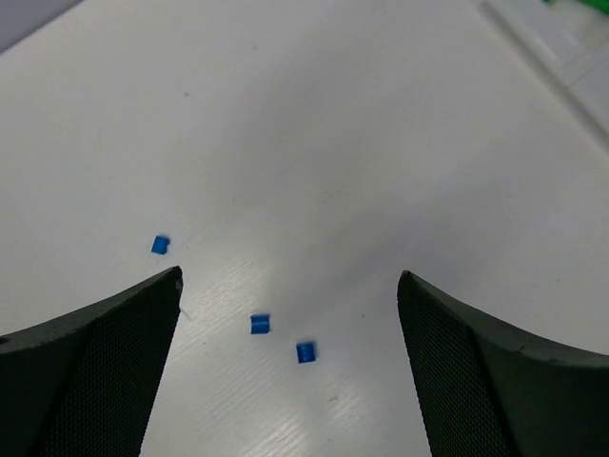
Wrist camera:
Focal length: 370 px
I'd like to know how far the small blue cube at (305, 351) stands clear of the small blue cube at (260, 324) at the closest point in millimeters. 27
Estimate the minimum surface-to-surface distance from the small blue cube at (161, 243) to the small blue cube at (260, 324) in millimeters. 97
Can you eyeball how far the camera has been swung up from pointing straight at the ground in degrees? 7
